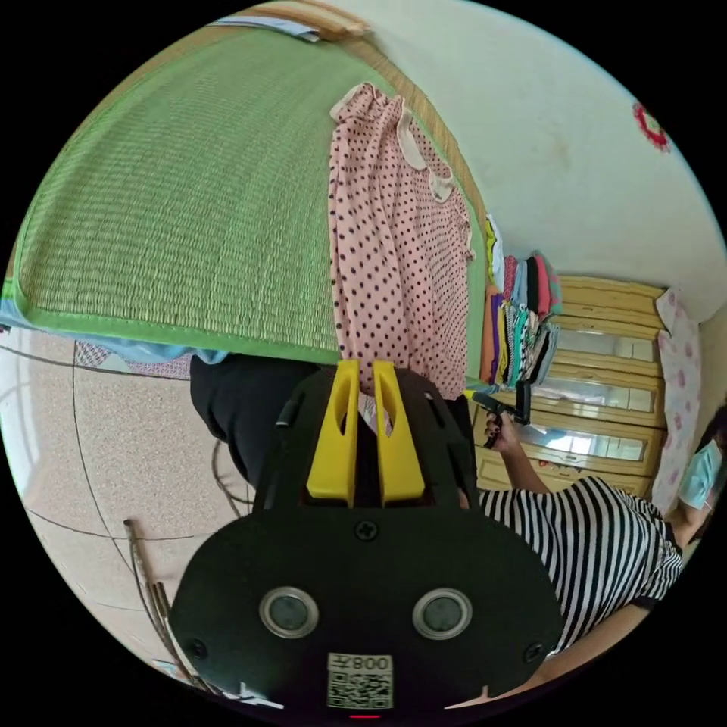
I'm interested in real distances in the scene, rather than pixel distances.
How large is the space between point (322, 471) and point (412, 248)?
0.320m

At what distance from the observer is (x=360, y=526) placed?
48 millimetres

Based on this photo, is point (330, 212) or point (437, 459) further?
point (330, 212)

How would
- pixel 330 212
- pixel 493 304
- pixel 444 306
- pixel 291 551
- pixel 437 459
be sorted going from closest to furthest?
pixel 291 551 → pixel 437 459 → pixel 330 212 → pixel 444 306 → pixel 493 304

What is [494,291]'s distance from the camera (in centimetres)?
74.6

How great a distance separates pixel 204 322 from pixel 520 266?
1450mm

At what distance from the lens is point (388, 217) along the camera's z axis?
0.252m

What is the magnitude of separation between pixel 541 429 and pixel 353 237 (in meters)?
1.621

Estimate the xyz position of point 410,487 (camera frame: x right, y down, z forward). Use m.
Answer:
(0.014, 0.038, 0.062)

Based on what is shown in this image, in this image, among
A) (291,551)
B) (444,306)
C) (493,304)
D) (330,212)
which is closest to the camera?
(291,551)

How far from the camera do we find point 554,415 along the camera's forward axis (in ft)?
3.627

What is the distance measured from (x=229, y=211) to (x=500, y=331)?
906 mm

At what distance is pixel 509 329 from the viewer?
74.4cm

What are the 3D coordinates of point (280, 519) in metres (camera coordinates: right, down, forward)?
(-0.024, 0.041, 0.047)

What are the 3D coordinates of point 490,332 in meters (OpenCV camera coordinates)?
(0.488, -0.144, 0.766)

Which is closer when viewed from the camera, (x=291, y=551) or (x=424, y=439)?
(x=291, y=551)

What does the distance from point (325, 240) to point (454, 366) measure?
1.229ft

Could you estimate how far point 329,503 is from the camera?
6.1 centimetres

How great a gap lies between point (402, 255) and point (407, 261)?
0.011 metres

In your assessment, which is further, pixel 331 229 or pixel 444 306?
pixel 444 306

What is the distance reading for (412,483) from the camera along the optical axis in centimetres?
6.3

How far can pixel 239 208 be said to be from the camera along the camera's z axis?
0.398 feet

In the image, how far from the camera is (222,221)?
113 mm
